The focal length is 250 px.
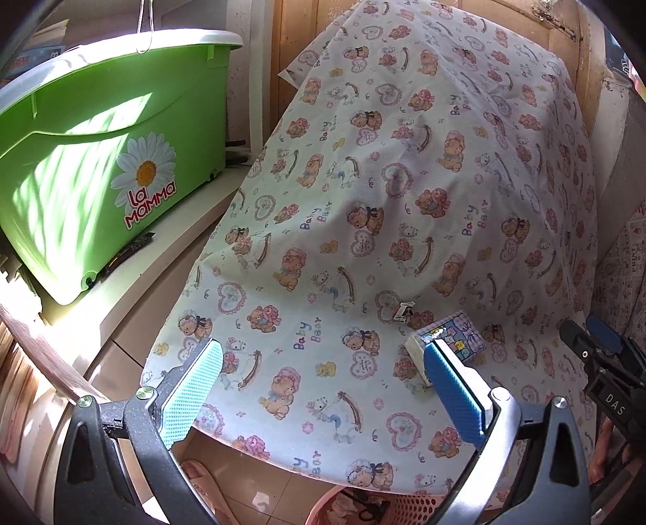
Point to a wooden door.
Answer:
(285, 39)

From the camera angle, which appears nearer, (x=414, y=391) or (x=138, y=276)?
(x=414, y=391)

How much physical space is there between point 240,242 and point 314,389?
166 mm

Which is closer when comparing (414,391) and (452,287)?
(414,391)

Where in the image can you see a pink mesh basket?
(363, 509)

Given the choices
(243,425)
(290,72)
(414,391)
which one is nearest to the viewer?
(243,425)

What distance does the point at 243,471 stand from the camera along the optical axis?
0.418m

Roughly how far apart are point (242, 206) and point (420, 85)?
0.916 ft

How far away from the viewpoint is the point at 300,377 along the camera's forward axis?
20.6 cm

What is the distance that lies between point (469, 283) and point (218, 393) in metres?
0.274

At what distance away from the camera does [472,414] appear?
0.199 ft

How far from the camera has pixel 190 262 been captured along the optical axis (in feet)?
1.101

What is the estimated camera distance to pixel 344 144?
253 mm

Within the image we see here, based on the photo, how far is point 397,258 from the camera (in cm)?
24.9

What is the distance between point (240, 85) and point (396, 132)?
0.369m

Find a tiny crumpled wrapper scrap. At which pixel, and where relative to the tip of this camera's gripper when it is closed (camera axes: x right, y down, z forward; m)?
(405, 312), offset (0.088, 0.010, 0.117)

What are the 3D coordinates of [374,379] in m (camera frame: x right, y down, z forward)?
(0.048, 0.100, 0.207)

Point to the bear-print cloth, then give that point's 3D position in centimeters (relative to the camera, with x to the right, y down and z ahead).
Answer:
(363,202), at (4.0, -6.4, 22.7)

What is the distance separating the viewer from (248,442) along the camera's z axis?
0.158 m

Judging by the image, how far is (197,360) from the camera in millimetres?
85

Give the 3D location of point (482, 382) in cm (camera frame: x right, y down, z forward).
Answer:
(6.0, 4.2, 7.1)
